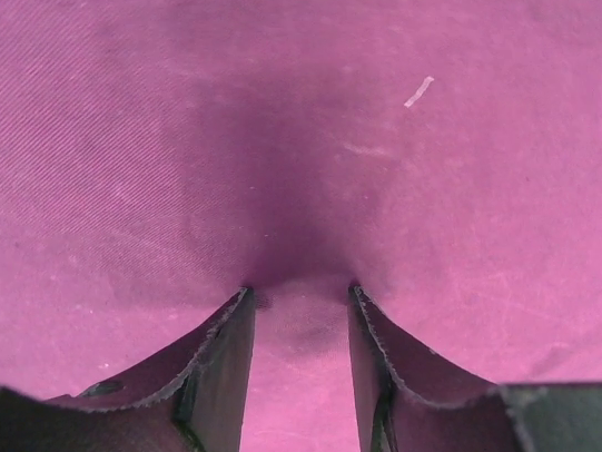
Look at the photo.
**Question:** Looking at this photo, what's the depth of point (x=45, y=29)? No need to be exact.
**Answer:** It's 10 cm away.

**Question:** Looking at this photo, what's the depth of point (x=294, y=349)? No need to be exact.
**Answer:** It's 16 cm away.

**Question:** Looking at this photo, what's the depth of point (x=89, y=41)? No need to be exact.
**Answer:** It's 10 cm away.

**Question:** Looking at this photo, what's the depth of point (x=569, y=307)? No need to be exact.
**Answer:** It's 16 cm away.

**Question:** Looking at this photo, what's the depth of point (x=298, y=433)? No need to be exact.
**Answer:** It's 19 cm away.

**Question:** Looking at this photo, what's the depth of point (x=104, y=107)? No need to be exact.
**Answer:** It's 11 cm away.

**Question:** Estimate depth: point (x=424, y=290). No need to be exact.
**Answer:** Estimated at 15 cm.

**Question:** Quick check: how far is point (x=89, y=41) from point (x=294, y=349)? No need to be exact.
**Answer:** Looks like 12 cm.

